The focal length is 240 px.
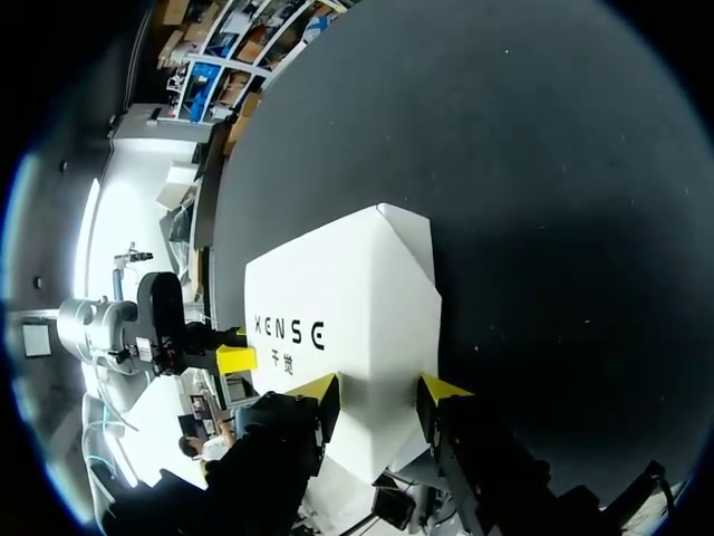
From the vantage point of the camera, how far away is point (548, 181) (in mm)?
83

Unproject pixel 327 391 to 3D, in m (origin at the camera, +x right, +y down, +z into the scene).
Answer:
(-0.020, 0.045, 0.092)

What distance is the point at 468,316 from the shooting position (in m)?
0.117

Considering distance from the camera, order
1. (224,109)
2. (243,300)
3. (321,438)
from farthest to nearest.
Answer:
(224,109) → (243,300) → (321,438)

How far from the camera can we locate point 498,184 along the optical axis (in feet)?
0.335

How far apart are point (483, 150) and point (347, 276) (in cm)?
10.3

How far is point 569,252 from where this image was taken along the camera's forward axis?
0.079 m

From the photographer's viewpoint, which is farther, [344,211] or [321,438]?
[344,211]

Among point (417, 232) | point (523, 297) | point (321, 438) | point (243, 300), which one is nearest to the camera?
point (321, 438)

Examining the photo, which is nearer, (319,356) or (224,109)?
(319,356)

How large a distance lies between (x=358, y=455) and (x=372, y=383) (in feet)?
0.162

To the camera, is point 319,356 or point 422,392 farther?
point 319,356

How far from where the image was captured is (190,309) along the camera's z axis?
1120 mm

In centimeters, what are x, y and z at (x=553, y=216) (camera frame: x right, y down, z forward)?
(8.5, -3.3, 8.4)

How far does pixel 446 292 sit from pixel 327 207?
13.4 cm

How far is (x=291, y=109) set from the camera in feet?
0.923

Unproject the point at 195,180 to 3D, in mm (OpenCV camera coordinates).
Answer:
(-2252, -1329, 2107)

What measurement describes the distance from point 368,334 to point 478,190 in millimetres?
94

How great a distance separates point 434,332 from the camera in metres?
0.117

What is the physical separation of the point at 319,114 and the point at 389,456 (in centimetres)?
32.9

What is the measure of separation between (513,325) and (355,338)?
0.078 m

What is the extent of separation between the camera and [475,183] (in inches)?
4.37

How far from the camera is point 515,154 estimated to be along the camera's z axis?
3.65 inches
